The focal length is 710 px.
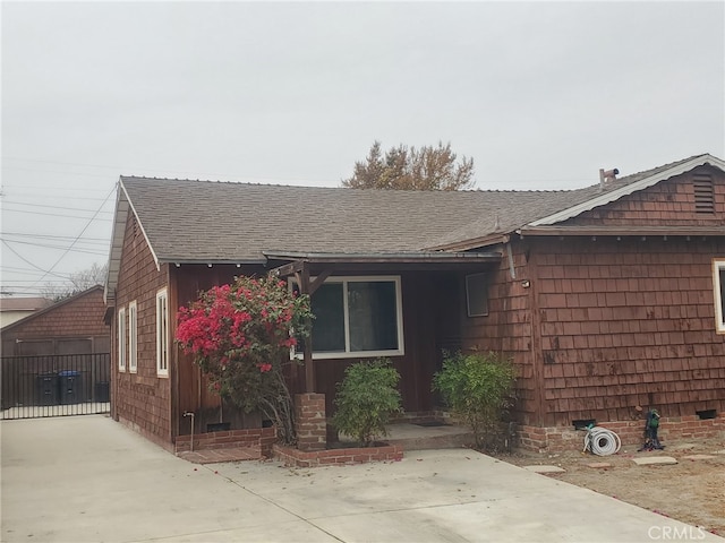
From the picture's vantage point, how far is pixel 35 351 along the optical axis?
84.5 feet

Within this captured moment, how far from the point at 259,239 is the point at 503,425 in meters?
4.82

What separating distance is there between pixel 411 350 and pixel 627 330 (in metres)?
3.47

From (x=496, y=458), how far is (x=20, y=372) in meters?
20.5

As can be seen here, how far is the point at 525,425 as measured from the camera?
31.0 feet

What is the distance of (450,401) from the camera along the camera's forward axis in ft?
31.8

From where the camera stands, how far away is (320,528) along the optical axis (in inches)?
232

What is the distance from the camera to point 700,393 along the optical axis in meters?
10.0

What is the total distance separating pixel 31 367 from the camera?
25.0 meters

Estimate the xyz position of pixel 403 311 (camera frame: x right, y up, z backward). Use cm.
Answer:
(68, -66, -1177)

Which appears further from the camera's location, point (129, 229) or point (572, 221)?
point (129, 229)

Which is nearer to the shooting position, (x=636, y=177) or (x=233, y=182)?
(x=636, y=177)

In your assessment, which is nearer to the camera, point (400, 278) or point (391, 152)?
point (400, 278)

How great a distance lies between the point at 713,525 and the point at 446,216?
934cm

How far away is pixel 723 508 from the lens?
20.6ft

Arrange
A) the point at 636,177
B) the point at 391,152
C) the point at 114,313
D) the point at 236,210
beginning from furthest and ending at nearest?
the point at 391,152
the point at 114,313
the point at 236,210
the point at 636,177

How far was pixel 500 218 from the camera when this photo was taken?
11.1 meters

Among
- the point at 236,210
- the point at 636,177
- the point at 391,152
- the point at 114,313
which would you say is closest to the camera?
the point at 636,177

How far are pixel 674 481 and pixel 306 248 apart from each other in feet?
20.4

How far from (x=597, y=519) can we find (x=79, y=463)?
7.51 m

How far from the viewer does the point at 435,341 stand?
11.9 metres

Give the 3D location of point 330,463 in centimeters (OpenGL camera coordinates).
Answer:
(-40, -236, -875)

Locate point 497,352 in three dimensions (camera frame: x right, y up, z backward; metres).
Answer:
(1.92, -1.15, -10.09)
